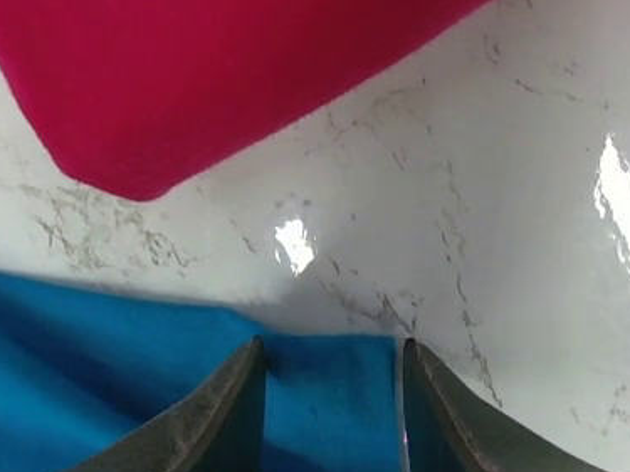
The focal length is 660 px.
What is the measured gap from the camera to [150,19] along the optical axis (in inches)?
4.24

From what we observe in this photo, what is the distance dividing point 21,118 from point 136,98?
64 millimetres

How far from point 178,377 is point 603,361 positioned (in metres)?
0.102

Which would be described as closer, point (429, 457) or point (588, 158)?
point (429, 457)

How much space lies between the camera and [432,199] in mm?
139

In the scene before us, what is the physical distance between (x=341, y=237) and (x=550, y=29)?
60 millimetres

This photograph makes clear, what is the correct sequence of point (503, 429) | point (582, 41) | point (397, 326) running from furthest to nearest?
point (397, 326)
point (582, 41)
point (503, 429)

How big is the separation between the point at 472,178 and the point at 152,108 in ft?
0.213

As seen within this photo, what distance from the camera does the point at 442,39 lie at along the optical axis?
130mm

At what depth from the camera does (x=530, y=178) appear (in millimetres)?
132

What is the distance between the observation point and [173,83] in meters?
0.111

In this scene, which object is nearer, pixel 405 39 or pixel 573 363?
pixel 405 39

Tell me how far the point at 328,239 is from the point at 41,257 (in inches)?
3.08

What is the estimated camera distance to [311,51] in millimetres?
107

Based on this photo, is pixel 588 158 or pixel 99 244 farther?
pixel 99 244

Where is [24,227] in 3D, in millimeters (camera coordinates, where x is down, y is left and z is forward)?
(-2, 75, 172)

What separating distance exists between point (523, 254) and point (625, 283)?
2.2 centimetres

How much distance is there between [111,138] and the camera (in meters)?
0.117

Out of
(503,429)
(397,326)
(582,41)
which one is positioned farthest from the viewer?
(397,326)

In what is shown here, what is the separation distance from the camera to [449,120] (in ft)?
0.438

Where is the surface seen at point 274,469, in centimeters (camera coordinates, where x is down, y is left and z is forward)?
(6.0, 1.0, 16.7)

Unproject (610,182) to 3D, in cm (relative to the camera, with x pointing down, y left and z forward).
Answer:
(-1.1, -5.9, 12.8)

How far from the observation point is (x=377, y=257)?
0.481ft
